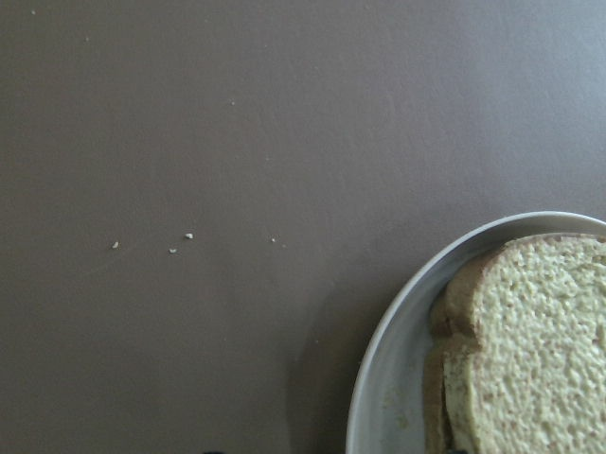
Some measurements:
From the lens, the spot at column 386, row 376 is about 19 centimeters away.
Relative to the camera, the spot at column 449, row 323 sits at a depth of 18 centimeters.
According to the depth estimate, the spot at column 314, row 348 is 19 centimeters from the camera.
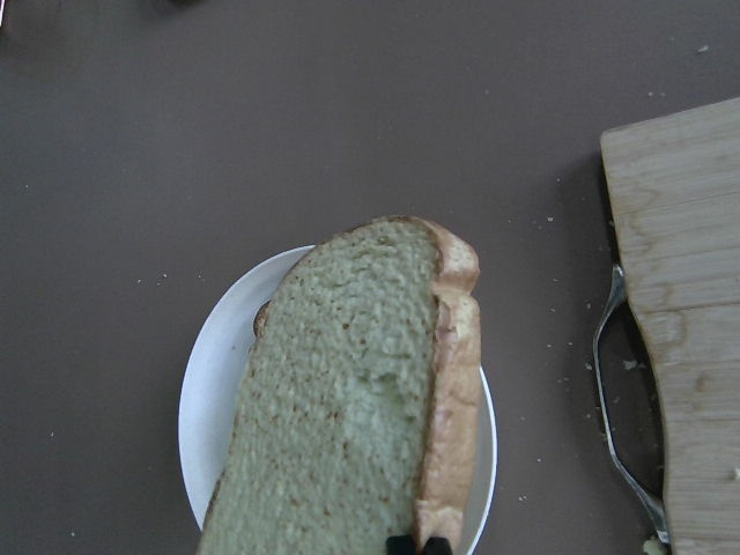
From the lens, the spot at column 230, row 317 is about 34 centimeters away.
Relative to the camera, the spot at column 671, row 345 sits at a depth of 22 centimeters.
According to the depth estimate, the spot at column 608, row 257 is 25 centimeters from the camera.
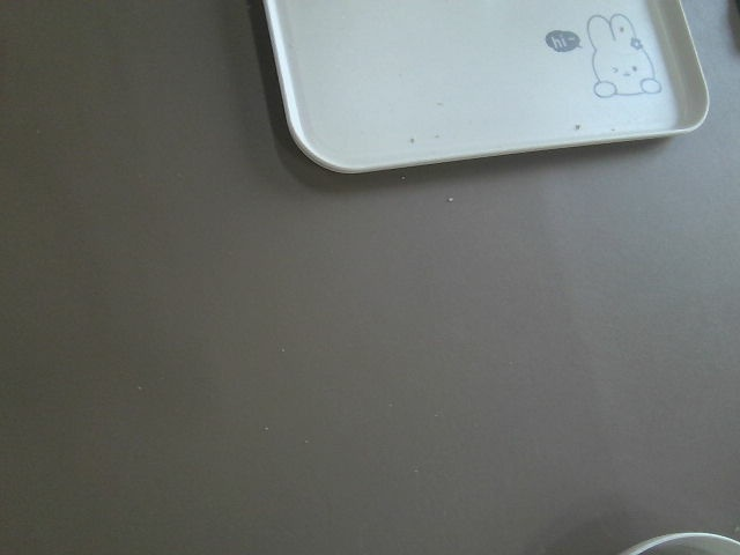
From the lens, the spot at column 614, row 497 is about 32 centimeters away.
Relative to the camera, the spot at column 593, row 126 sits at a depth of 37 centimeters.
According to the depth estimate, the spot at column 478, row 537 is 29 centimeters from the camera.
